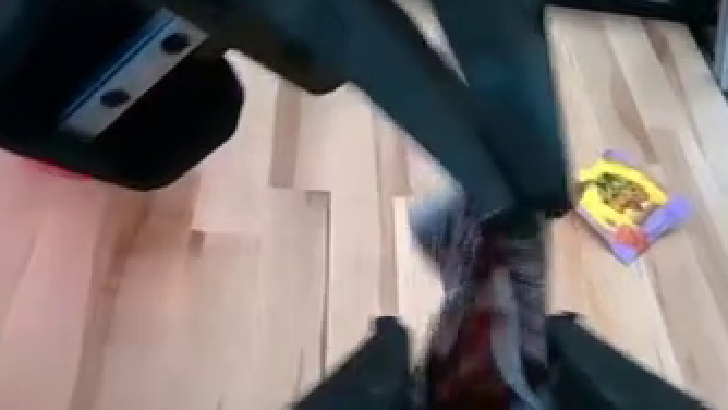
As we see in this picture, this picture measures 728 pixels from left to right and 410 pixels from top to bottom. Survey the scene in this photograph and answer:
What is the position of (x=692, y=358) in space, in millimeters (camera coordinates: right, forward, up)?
(209, 433, -98)

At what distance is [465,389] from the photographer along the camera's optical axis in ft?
0.295

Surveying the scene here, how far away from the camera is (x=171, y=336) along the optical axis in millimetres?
401

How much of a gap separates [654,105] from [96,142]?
0.554 metres

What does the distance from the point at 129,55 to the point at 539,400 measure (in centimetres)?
11.4

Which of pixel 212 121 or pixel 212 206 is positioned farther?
pixel 212 206

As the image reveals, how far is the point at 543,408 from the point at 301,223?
384 mm

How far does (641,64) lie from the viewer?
654mm

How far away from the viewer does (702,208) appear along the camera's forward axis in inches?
20.82

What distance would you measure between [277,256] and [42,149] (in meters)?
0.292

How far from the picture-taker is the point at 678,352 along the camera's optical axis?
43.5 centimetres

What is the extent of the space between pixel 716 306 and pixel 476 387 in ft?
1.444

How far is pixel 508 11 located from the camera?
10.5 centimetres

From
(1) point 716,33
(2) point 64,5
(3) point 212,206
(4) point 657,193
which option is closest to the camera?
(2) point 64,5

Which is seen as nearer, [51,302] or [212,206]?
[51,302]

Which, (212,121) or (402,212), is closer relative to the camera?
(212,121)

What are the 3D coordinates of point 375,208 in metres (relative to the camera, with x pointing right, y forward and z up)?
(0.009, 0.486, -0.003)

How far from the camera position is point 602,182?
1.669 ft

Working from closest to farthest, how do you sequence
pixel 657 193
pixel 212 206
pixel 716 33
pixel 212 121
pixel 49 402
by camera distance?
pixel 212 121, pixel 49 402, pixel 212 206, pixel 657 193, pixel 716 33

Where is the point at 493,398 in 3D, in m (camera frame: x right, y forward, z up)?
(0.016, 0.088, -0.024)

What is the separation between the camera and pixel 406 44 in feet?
0.367

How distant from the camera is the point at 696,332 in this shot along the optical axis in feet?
1.467

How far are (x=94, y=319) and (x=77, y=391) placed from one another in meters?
0.044
